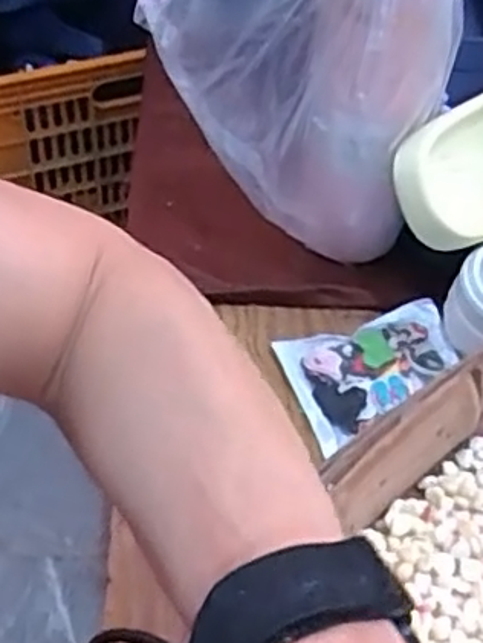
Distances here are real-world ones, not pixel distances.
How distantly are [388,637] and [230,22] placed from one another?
389mm

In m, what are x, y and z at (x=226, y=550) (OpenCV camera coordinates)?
(-0.004, 0.059, 0.230)

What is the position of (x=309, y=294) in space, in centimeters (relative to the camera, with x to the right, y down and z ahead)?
(4.7, -2.0, 60.2)

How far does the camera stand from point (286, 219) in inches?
23.60

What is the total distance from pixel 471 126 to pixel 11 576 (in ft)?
2.748

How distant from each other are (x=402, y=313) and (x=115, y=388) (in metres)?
0.350

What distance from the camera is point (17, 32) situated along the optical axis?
4.691ft

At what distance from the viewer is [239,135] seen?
23.01 inches

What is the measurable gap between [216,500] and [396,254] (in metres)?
0.423

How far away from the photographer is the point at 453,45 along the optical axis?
516 mm

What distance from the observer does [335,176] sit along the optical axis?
55.8 centimetres

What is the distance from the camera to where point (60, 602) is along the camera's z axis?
1.111m

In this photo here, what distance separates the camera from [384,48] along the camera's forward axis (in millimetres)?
472

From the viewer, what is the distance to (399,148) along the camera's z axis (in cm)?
53.2

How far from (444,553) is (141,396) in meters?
0.226

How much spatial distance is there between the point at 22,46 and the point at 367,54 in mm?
1090

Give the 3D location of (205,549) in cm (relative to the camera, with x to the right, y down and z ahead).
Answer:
(-0.9, 5.9, 23.2)

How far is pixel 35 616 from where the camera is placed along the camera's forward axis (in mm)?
1101
